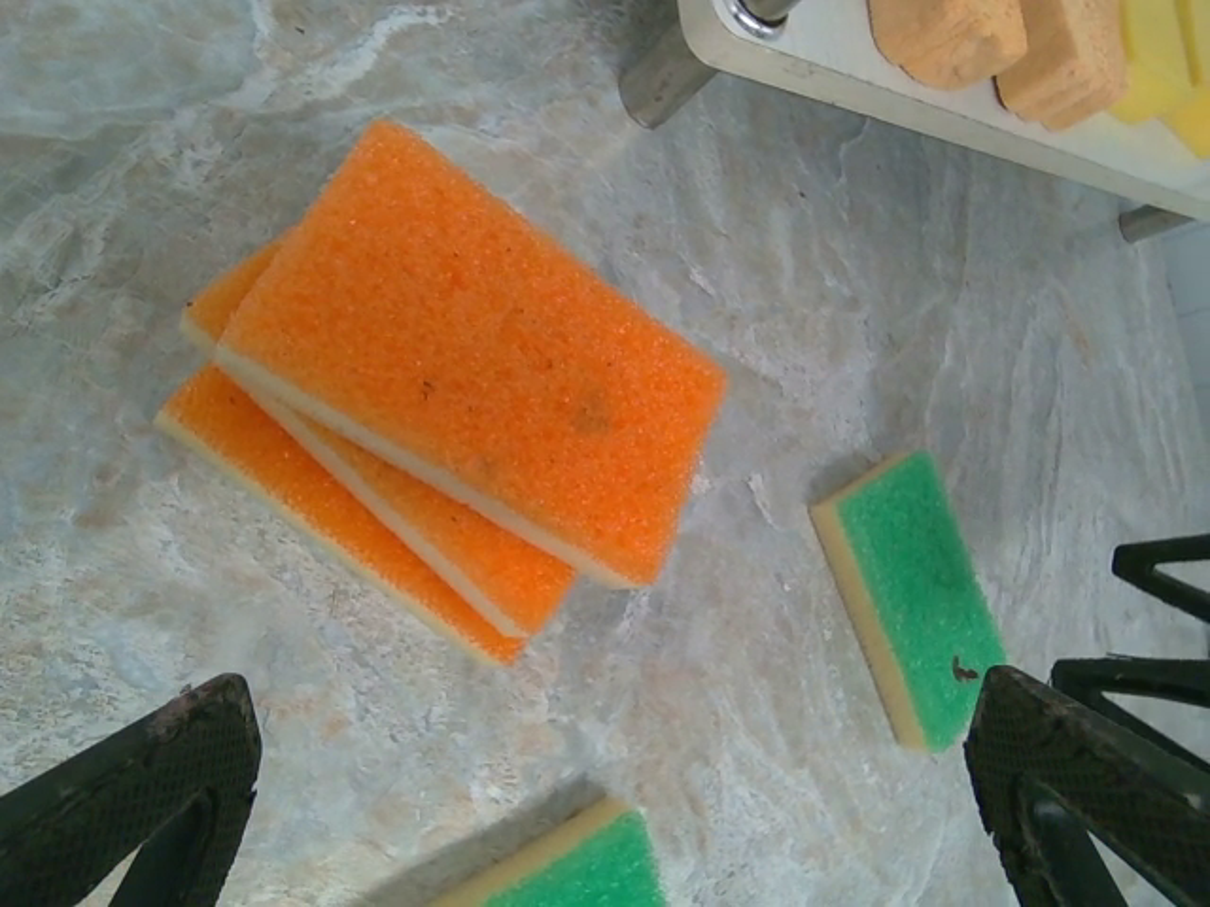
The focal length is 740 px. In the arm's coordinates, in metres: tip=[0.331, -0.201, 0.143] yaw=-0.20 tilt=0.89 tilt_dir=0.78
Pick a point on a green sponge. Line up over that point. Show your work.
Green sponge: at (889, 528)
Where the gripper would land: (337, 665)
Offset right in the picture ≈ 0.223 m
Offset up in the picture ≈ 0.049 m
Picture right, in the arm's axes = (cos(yaw), sin(yaw)) = (cos(-0.20), sin(-0.20)) = (0.980, -0.199)
Picture up, in the arm's axes = (-sin(yaw), cos(yaw)) = (0.199, 0.980)
Move = offset right · picture right + offset up · picture up = 0.223 · (0.980, -0.199) + 0.049 · (0.199, 0.980) = (0.228, 0.004) m
New position = tip + move = (0.331, -0.201) + (0.228, 0.004) = (0.559, -0.197) m
Length of the move = √(0.228² + 0.004²) = 0.228 m
Lined up to begin with (within 0.02 m)? 0.228 ≥ 0.02, so no
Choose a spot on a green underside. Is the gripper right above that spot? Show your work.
Green underside: at (607, 870)
Where the gripper would land: (337, 665)
Offset right in the picture ≈ 0.077 m
Offset up in the picture ≈ -0.061 m
Picture right, in the arm's axes = (cos(yaw), sin(yaw)) = (cos(-0.20), sin(-0.20)) = (0.980, -0.199)
Picture up, in the arm's axes = (-sin(yaw), cos(yaw)) = (0.199, 0.980)
Move = offset right · picture right + offset up · picture up = 0.077 · (0.980, -0.199) + (-0.061) · (0.199, 0.980) = (0.063, -0.075) m
New position = tip + move = (0.331, -0.201) + (0.063, -0.075) = (0.394, -0.276) m
Length of the move = √(0.063² + (-0.075)²) = 0.098 m
Lined up (within 0.02 m)? 0.098 ≥ 0.02, so no
